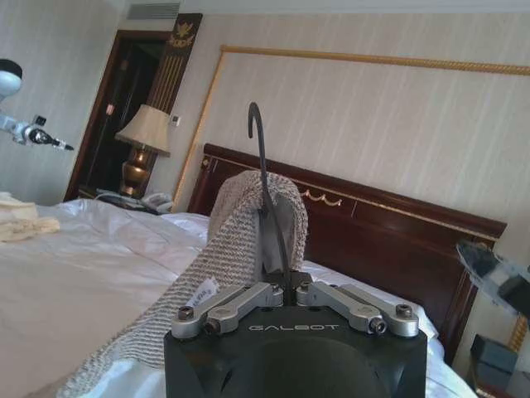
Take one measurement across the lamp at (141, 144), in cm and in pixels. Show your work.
True size: about 56.1 cm
Endpoints: (121, 169), (167, 115)
Size in pixels = sqrt((167 - 121)^2 + (169 - 115)^2) = 71 px
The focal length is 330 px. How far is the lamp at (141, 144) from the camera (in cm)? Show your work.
Depth = focal length * true size / size in pixels = 330 * 56.1 / 71 = 260.7 cm
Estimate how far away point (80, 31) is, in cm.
314.0
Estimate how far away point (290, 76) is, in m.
2.294
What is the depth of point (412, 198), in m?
1.751
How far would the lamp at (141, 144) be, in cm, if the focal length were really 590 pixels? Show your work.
Depth = focal length * true size / size in pixels = 590 * 56.1 / 71 = 466.2 cm
